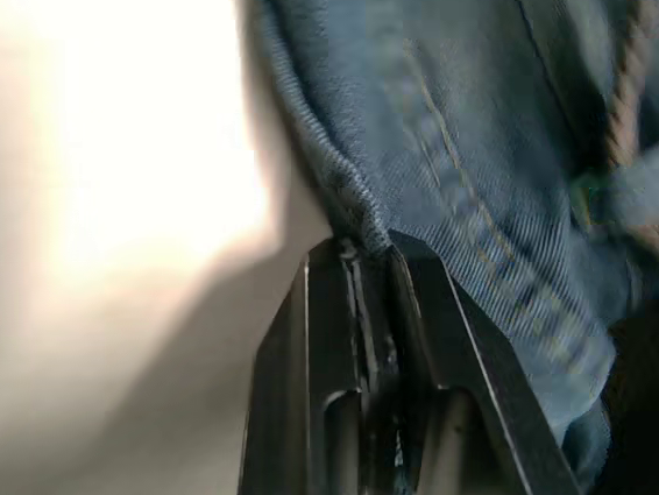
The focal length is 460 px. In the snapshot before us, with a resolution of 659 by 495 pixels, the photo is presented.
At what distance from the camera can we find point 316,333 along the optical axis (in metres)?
0.062

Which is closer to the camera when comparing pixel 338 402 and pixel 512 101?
pixel 338 402

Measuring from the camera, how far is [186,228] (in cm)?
8.4

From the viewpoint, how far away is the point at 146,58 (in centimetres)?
8.4

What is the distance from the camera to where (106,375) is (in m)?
0.074

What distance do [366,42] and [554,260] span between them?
0.067m

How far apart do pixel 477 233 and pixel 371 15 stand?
0.057m

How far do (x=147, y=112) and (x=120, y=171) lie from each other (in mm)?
12

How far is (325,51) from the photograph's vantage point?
91 mm

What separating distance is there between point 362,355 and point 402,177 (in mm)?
48

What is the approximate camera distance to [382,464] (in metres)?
0.067

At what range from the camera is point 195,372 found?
0.263 ft

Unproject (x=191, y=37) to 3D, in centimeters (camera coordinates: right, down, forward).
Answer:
(-2.7, -4.1, 8.9)

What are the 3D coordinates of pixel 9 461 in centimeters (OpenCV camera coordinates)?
(-4.6, 3.1, 6.6)

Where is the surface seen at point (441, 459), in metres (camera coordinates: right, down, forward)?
(0.015, 0.028, 0.061)

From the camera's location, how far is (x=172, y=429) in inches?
3.02

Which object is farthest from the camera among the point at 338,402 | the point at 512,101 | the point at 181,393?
the point at 512,101

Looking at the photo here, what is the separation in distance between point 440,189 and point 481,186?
0.014 meters

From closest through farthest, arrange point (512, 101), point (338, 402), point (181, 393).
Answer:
point (338, 402) < point (181, 393) < point (512, 101)

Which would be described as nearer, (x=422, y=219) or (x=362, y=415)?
(x=362, y=415)

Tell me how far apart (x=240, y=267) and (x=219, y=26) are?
50mm

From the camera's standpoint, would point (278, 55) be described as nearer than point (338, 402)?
No

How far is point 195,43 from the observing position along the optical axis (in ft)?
0.292
